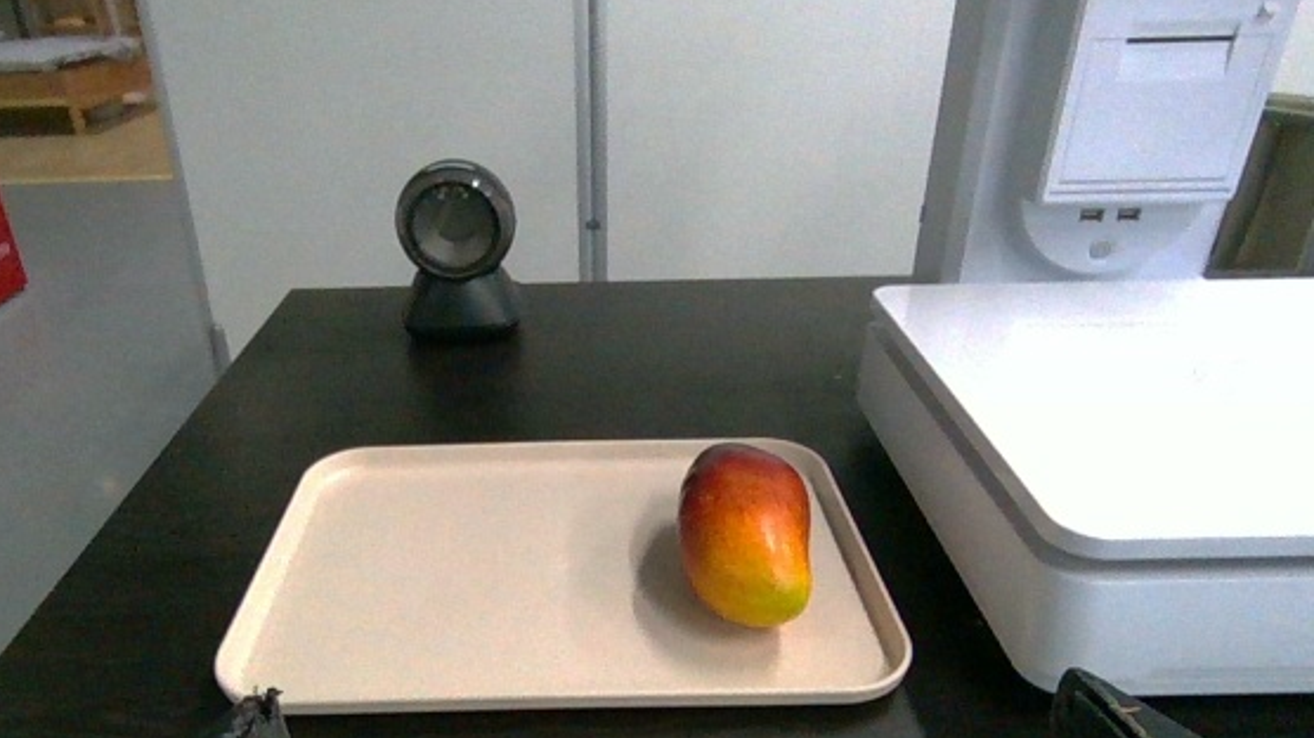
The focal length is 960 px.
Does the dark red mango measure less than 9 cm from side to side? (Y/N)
Y
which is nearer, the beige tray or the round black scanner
beige tray
